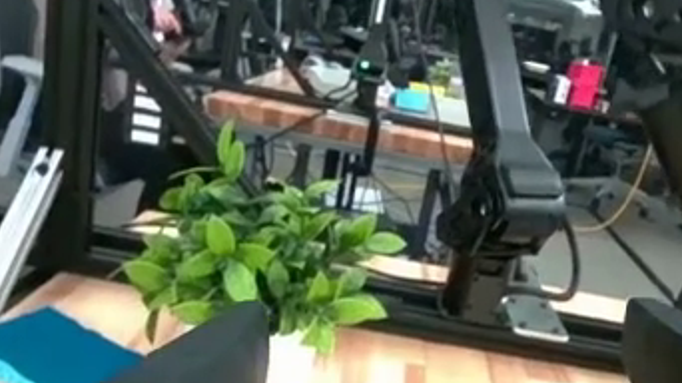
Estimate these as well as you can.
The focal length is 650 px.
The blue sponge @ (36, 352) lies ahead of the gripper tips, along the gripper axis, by 26.4 cm.
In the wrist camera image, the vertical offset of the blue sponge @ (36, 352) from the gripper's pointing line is 16.9 cm down.
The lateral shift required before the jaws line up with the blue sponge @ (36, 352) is 24.6 cm left.
